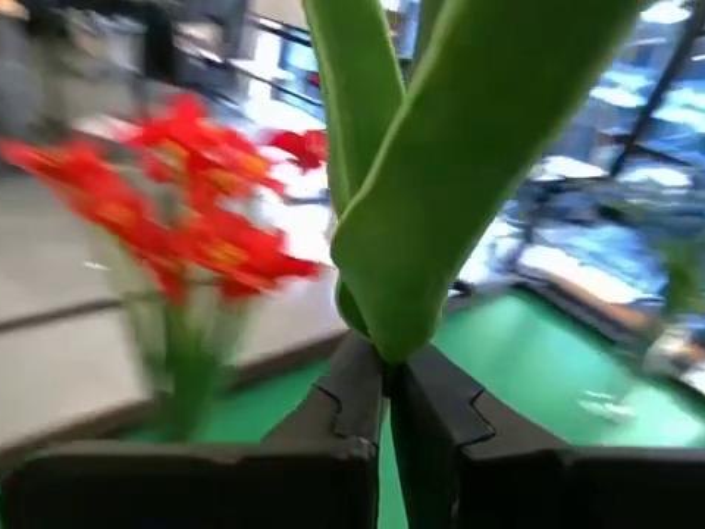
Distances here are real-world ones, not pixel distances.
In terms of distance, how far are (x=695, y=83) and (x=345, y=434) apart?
1.232m

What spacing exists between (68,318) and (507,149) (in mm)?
1895

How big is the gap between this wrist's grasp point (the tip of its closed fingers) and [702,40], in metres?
1.160

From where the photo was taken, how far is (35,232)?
2052 mm

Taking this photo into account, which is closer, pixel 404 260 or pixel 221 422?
pixel 404 260

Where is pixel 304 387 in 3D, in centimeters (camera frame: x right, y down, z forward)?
(-5.0, 12.7, 48.8)

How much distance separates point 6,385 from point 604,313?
1.555m

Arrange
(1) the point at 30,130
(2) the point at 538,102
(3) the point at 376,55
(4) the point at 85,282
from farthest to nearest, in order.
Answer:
(1) the point at 30,130 → (4) the point at 85,282 → (3) the point at 376,55 → (2) the point at 538,102

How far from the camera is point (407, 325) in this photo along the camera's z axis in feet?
0.301

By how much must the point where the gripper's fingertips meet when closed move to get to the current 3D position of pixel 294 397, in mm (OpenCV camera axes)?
(-64, 113, 362)

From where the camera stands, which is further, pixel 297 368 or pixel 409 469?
pixel 297 368

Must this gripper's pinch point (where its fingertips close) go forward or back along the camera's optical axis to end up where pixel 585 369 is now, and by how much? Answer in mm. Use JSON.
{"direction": "forward", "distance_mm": 542}

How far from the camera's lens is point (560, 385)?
1.993 feet

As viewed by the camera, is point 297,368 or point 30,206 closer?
point 297,368

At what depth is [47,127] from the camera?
2.915 m

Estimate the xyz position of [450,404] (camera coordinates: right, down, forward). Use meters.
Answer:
(0.014, 0.020, 0.069)

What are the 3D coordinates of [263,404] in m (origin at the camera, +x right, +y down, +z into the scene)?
(-0.086, 0.135, 0.454)

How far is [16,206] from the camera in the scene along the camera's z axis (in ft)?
7.202

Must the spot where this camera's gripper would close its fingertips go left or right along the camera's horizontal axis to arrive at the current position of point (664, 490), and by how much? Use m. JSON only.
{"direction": "right", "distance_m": 0.017}

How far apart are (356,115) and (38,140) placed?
344.9 centimetres

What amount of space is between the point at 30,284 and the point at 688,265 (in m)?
2.022

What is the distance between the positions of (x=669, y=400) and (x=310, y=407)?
73.0 cm

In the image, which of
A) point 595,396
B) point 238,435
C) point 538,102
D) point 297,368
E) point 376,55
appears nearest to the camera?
point 538,102

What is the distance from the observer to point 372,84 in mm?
94

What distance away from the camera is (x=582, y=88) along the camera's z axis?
2.72 inches

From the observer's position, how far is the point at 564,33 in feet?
0.214

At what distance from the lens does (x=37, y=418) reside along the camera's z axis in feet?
4.202
